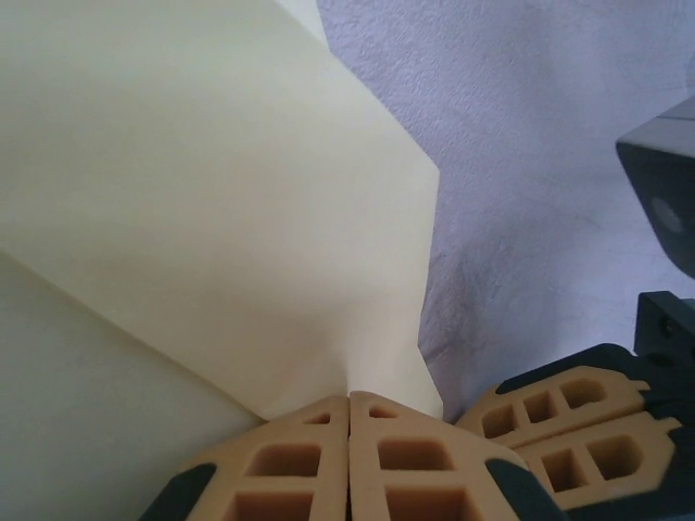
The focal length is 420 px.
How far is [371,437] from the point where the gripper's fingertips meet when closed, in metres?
0.024

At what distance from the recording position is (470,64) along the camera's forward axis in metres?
0.111

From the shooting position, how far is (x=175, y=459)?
2.76 inches

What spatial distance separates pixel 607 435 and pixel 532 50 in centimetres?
11.3

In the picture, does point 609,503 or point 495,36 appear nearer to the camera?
point 609,503

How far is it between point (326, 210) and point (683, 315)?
0.116 metres

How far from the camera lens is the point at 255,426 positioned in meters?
0.080

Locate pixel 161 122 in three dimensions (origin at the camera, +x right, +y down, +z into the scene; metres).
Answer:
(-0.026, -0.020, 0.060)

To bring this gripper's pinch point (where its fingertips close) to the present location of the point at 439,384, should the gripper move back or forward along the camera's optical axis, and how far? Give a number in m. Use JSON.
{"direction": "forward", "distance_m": 0.029}

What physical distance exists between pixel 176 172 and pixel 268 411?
47 mm

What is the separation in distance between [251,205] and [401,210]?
3.9 centimetres

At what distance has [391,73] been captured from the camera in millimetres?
92

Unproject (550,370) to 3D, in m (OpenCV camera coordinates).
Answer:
(0.062, 0.034, 0.125)

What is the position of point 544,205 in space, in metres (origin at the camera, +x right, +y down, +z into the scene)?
(0.074, -0.019, 0.154)

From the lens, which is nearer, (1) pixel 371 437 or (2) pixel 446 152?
(1) pixel 371 437

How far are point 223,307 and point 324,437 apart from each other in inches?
1.10

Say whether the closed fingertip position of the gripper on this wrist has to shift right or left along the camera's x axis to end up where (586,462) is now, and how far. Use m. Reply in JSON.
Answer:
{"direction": "right", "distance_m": 0.055}

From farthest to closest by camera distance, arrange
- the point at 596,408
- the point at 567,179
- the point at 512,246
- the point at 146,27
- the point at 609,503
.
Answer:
the point at 567,179 → the point at 512,246 → the point at 596,408 → the point at 609,503 → the point at 146,27

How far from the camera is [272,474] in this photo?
0.238 ft

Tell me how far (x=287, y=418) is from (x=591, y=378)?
0.284 ft

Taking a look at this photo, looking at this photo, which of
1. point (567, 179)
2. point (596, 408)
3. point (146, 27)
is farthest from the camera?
point (567, 179)

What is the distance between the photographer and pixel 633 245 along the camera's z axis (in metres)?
0.246

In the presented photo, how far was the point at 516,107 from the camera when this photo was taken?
131 millimetres

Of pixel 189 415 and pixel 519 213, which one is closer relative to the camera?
pixel 189 415

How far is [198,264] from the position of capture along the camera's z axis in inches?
2.64

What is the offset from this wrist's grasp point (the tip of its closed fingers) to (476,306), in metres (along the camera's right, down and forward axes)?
(0.040, -0.019, 0.036)

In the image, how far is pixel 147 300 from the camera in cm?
6.3
